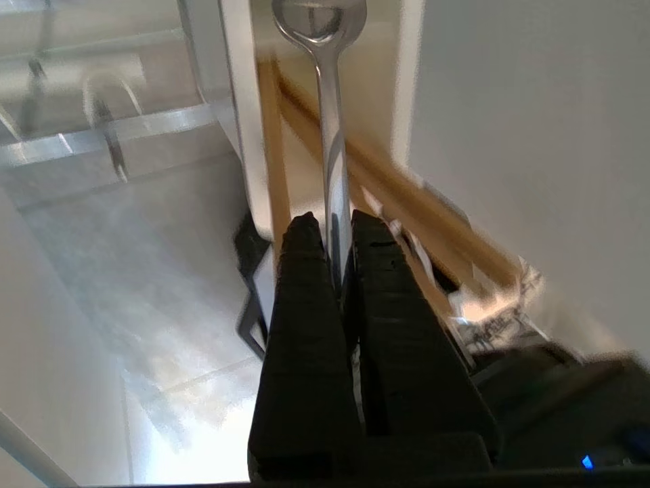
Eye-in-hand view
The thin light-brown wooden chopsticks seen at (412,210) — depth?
203 millimeters
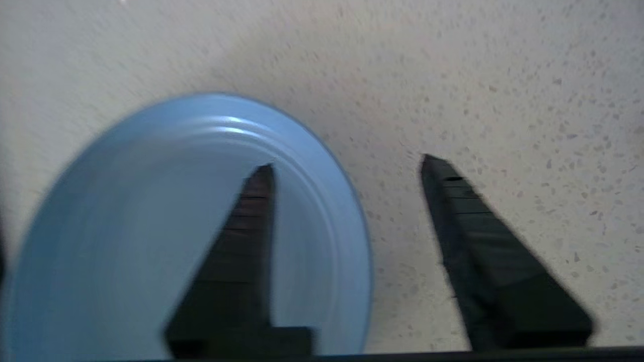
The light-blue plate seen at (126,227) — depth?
200 millimeters
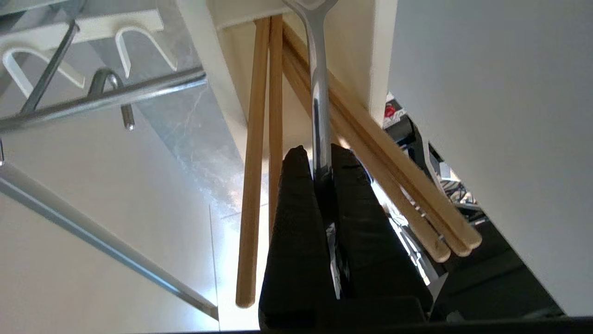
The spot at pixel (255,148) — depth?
142 millimeters
